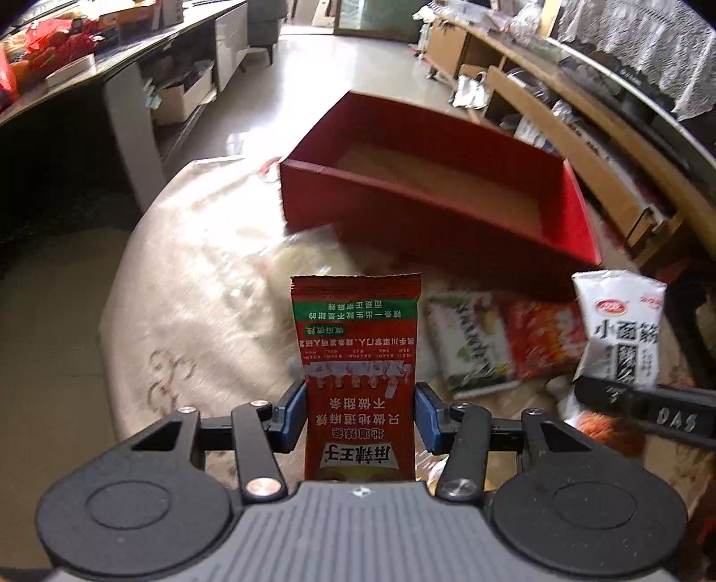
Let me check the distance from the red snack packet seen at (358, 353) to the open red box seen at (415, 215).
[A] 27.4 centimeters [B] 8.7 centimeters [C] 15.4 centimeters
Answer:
[C] 15.4 centimeters
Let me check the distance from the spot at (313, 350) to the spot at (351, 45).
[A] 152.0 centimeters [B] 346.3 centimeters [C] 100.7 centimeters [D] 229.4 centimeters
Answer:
[D] 229.4 centimeters
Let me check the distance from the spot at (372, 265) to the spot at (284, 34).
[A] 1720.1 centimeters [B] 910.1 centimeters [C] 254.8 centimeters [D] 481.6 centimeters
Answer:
[C] 254.8 centimeters
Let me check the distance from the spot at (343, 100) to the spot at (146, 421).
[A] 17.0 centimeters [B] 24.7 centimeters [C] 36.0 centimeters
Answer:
[C] 36.0 centimeters
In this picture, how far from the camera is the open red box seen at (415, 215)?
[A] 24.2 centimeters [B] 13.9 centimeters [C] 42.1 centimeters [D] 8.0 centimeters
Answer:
[A] 24.2 centimeters
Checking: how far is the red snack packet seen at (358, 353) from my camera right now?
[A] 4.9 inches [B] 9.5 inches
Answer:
[A] 4.9 inches
